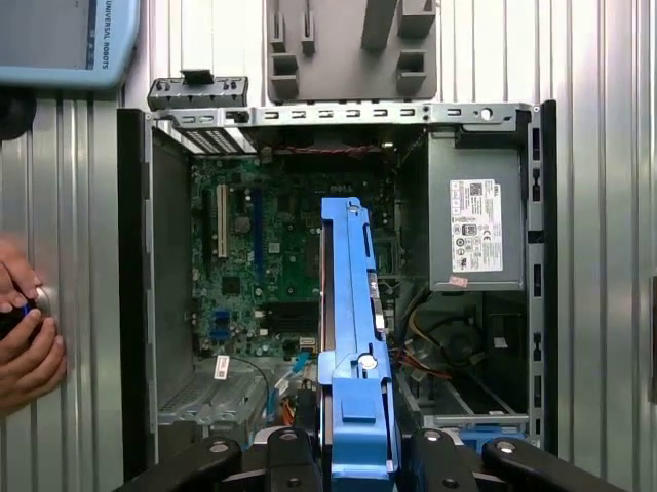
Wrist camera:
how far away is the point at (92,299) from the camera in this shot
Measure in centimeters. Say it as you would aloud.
Fifty-one centimetres
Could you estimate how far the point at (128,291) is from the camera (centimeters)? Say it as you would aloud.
Thirty-three centimetres
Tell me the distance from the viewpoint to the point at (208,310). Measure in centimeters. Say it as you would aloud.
Forty-nine centimetres
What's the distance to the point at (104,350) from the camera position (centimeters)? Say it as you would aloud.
Fifty-one centimetres
